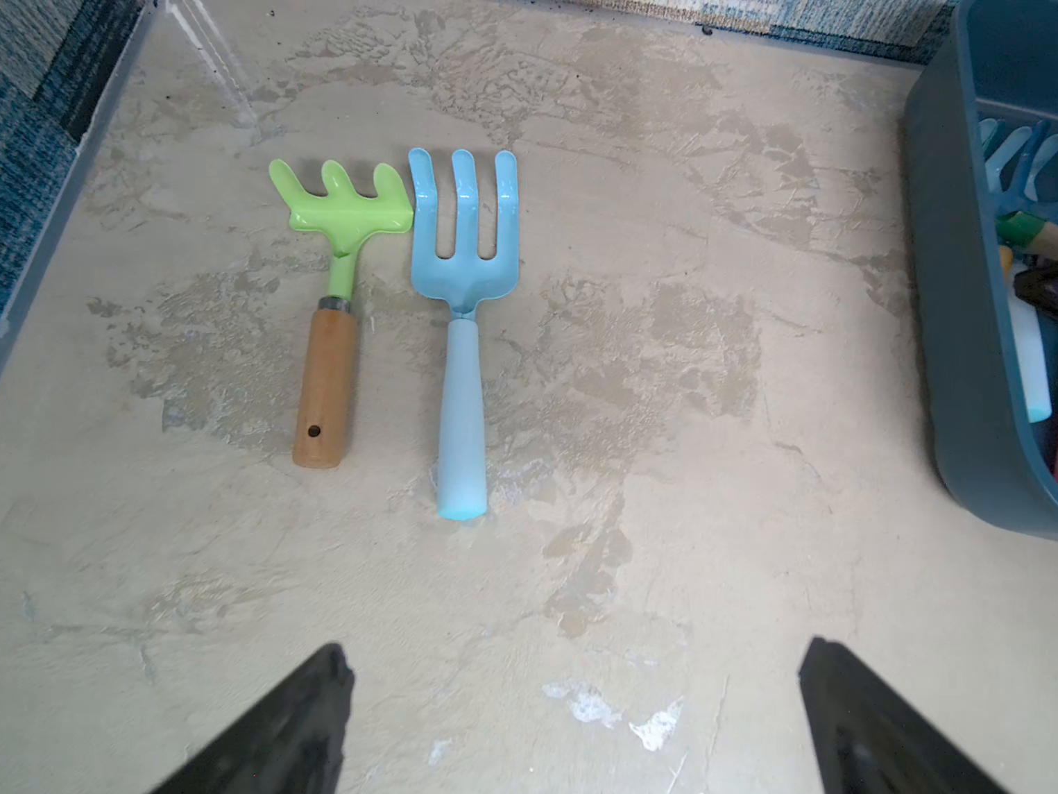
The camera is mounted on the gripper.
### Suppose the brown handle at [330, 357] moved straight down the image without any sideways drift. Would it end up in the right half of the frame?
no

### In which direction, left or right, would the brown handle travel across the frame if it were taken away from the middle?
left

